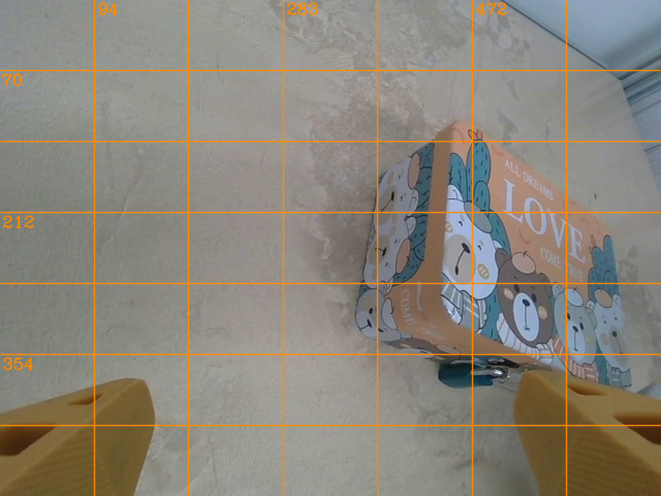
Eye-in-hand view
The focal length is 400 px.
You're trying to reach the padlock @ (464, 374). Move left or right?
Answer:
right
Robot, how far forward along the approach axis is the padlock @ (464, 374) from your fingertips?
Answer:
0.125 metres
